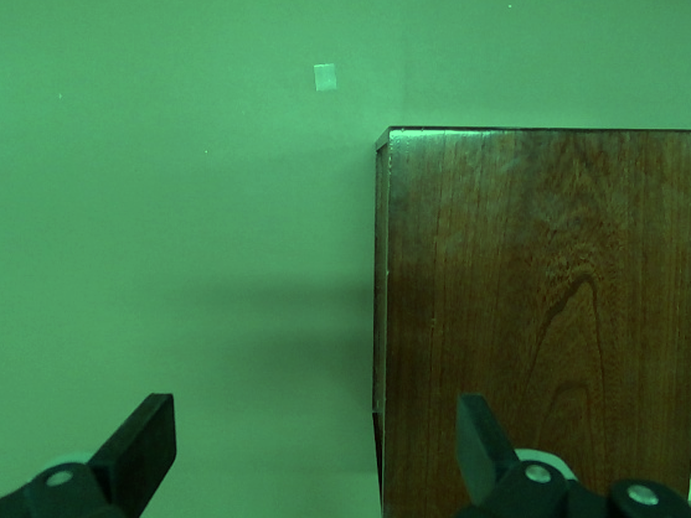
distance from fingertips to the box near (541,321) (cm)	27.3
